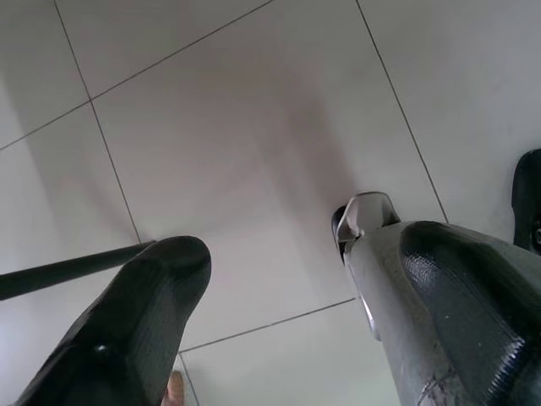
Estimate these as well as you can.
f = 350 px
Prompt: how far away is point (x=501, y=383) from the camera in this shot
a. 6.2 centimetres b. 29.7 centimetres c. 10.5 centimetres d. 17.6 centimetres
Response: a

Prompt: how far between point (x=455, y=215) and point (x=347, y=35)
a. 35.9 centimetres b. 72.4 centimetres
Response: a

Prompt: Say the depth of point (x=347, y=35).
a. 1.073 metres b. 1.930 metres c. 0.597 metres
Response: c

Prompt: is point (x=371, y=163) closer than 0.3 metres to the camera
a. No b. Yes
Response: a

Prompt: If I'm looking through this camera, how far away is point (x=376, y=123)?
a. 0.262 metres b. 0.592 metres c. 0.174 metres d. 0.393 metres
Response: b

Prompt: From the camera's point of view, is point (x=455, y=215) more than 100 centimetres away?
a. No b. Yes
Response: a

